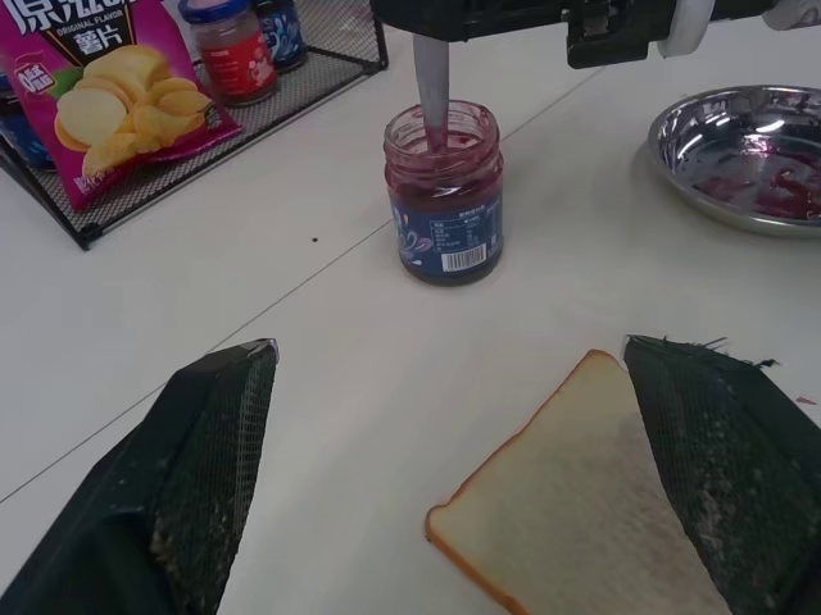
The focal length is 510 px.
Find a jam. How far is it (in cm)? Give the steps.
Position in the image: (443, 153)
Endpoints: (390, 196), (501, 191)
Apparent size = √((501 - 390)² + (196 - 191)²) = 111 px
True size ≈ 5.3 cm
Distance = focal length × true size / apparent size = 510 × 5.3 / 111 = 24.4 cm
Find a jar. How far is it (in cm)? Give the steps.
Position in the image: (445, 192)
Endpoints: (390, 196), (500, 191)
Apparent size = √((500 - 390)² + (196 - 191)²) = 110 px
True size ≈ 5.2 cm
Distance = focal length × true size / apparent size = 510 × 5.2 / 110 = 24.1 cm
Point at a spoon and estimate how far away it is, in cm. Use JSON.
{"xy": [432, 87], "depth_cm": 22.8}
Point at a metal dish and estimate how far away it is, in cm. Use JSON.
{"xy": [744, 154], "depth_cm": 30.7}
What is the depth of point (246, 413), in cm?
8.3
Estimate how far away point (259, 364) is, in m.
0.089
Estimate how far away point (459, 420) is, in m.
0.220
